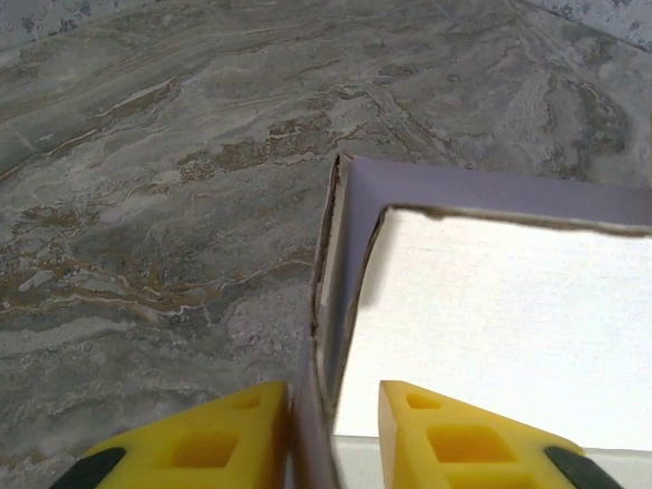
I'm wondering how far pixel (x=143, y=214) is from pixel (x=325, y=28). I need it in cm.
about 27.7cm

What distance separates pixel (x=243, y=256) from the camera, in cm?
about 24.3cm

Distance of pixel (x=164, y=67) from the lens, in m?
about 0.348m

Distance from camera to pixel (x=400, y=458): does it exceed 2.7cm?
yep

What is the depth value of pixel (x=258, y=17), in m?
about 0.420m

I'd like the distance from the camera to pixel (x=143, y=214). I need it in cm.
about 25.3cm

